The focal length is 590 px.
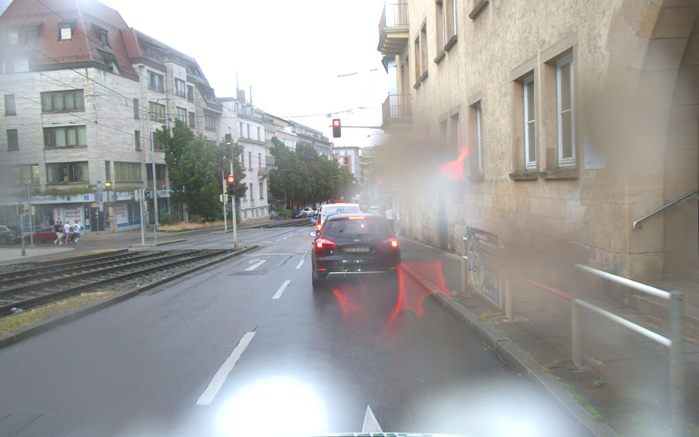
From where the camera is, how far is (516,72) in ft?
37.8

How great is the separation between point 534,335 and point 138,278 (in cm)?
1077

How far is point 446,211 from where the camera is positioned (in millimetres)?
19500

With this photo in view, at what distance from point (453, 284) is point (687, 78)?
197 inches

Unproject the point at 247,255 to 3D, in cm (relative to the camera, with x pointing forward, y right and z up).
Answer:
(2203, -405, -143)

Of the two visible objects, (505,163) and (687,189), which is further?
(505,163)

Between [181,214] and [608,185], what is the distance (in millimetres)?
56667

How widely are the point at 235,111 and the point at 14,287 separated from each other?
220 feet

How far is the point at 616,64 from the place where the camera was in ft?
24.5

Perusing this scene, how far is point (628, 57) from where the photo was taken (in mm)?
7191

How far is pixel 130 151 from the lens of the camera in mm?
59367

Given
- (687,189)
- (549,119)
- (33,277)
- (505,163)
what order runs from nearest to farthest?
(687,189) → (549,119) → (505,163) → (33,277)

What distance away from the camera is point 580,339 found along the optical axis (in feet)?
19.7

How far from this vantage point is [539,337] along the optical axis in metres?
6.18

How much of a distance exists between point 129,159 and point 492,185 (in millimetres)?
52657

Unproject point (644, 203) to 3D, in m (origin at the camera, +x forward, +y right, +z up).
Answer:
(7.45, 3.67, 0.15)

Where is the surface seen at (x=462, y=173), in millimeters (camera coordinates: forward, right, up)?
(16658, 3038, 1115)

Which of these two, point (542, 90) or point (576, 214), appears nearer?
point (576, 214)

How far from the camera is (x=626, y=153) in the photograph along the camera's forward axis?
7.41 m

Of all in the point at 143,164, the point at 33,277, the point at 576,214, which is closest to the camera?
the point at 576,214

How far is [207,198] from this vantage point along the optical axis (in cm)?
6650

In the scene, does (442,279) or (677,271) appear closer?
(677,271)

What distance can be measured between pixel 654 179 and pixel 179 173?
186 feet
